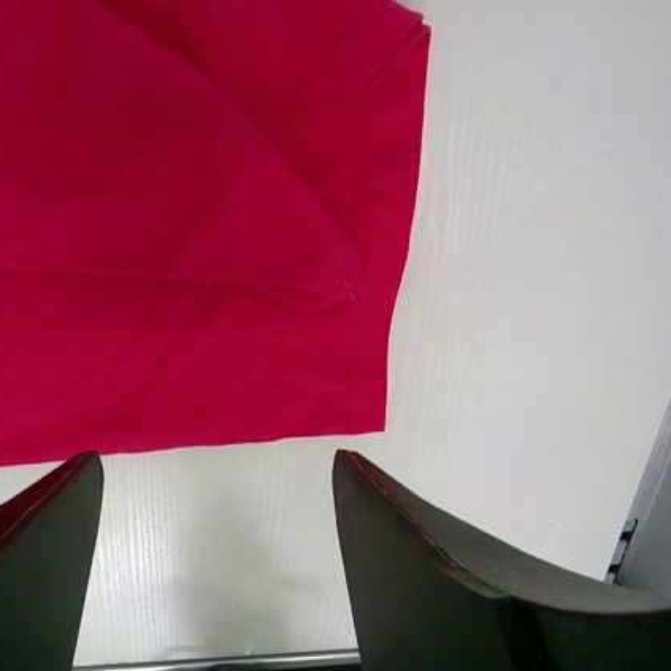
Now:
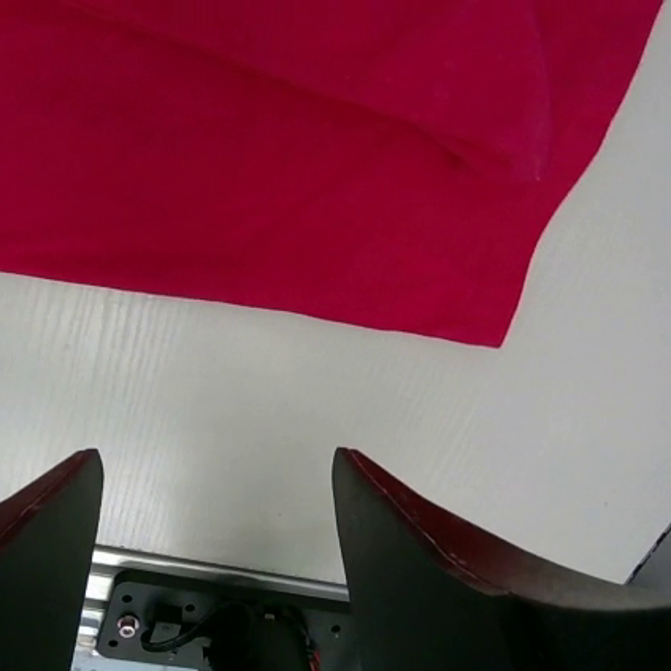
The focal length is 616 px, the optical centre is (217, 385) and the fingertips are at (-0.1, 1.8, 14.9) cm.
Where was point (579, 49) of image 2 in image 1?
[360, 180]
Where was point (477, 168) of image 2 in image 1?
[298, 303]
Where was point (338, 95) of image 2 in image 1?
[159, 277]
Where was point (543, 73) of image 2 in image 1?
[325, 216]
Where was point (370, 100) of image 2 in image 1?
[187, 274]
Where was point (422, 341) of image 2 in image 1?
[314, 441]
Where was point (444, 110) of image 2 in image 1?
[252, 264]
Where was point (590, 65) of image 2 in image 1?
[374, 190]
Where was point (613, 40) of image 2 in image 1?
[387, 164]
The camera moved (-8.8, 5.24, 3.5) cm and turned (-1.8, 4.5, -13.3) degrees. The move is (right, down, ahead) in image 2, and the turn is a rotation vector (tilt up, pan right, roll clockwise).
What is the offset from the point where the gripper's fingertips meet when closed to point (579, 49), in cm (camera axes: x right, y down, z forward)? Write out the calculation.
Match in image 1: (360, 180)
Lens distortion: small
Without the rotation = (360, 180) rotated by (1.8, -4.5, 13.3) degrees = (356, 195)
Parallax in x = 356 - 579 = -223 px
Pixels from centre = 356 - 217 = 139 px
Depth = (focal length * move right - pixels from centre * move ahead) / parallax = (616 * (-8.8) - 139 * 3.5) / (-223) = (-5420.8 - 486.5) / (-223) = -5907.3 / (-223) = 26.5 cm
Right of the camera ≈ 15.9 cm
Down from the camera ≈ -14.6 cm
From the fingertips = (right, down, depth) - fingertips = (15.9, -14.6, 26.5) - (-0.1, 1.8, 14.9) = (16.0, -16.4, 11.6) cm
If I closed now, would that point be between the fingertips? no
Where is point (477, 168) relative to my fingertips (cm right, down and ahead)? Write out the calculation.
Match in image 1: (298, 303)
Lens distortion: small
Without the rotation = (298, 303) rotated by (1.8, -4.5, 13.3) degrees = (269, 299)
Parallax in x = 269 - 477 = -208 px
Pixels from centre = 269 - 217 = 52 px
Depth = (focal length * move right - pixels from centre * move ahead) / parallax = (616 * (-8.8) - 52 * 3.5) / (-208) = (-5420.8 - 182) / (-208) = -5602.8 / (-208) = 26.9 cm
Right of the camera = (x - centre x) * depth / focal length = (477 - 217) * 26.9 / 616 = 11.4 cm
Down from the camera = (y - centre y) * depth / focal length = (168 - 385) * 26.9 / 616 = -9.5 cm
From the fingertips = (right, down, depth) - fingertips = (11.4, -9.5, 26.9) - (-0.1, 1.8, 14.9) = (11.5, -11.3, 12.0) cm
If I closed now, would that point be between the fingertips? no
